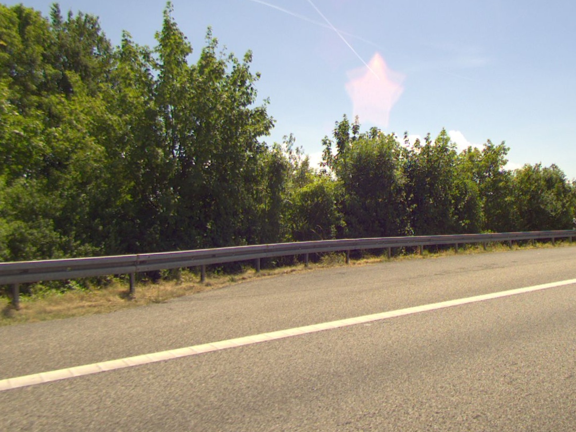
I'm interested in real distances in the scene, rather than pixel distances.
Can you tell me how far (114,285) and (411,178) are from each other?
15936 millimetres

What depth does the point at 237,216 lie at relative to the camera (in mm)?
15574

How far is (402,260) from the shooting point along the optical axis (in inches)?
616

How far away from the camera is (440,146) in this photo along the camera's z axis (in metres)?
22.7

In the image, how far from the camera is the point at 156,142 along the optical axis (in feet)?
48.2

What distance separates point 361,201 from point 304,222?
3.12 meters

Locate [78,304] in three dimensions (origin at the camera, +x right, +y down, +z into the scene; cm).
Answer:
(-330, 135, 852)

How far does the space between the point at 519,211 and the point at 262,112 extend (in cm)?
2408

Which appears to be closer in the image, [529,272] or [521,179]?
[529,272]

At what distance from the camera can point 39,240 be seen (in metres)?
11.2

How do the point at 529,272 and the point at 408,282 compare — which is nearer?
the point at 408,282

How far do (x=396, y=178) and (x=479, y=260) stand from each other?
6660 mm

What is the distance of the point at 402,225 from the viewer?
2146cm

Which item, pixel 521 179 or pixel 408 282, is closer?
pixel 408 282

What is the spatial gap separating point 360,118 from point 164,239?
45.5 feet

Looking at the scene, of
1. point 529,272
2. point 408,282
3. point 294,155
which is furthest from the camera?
point 294,155

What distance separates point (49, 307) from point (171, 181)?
622 cm

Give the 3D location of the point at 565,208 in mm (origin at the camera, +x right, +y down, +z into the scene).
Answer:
(16380, -438, 30036)

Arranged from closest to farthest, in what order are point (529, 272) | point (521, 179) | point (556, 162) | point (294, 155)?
point (529, 272) < point (294, 155) < point (521, 179) < point (556, 162)

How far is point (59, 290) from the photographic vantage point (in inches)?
410

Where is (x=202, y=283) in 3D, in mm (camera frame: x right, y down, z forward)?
(-1692, 1306, 10683)

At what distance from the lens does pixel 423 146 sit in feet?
76.8

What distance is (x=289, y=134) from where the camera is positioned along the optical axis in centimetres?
2020
